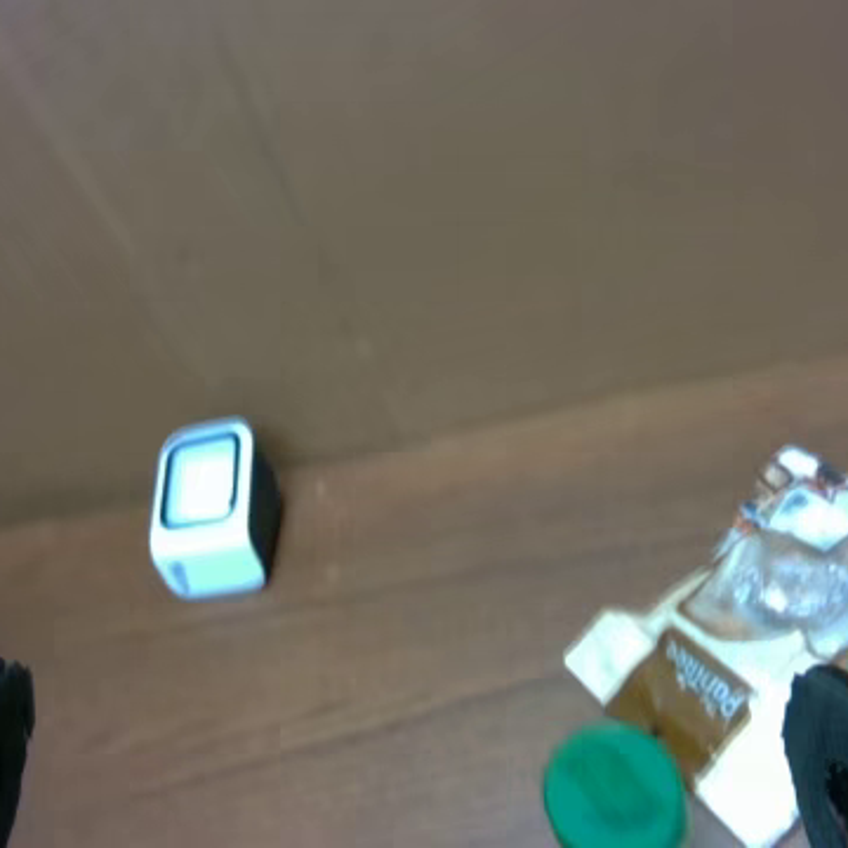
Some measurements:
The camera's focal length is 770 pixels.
forward gap from the jaw tips along the approach axis to the label near [684, 698] (meters) = 0.262
forward gap from the jaw tips along the approach axis to the green-lidded jar (meters) = 0.177
lateral correction for the green-lidded jar = right
the label near [684, 698] left/right of gripper = right
wrist-cam vertical offset from the gripper axis to the green-lidded jar (meters; use signs: + is up) = -0.234
